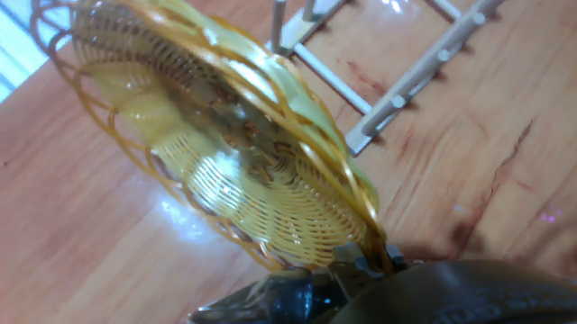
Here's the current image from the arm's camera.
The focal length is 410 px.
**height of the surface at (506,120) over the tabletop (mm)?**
0

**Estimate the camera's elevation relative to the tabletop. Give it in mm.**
375

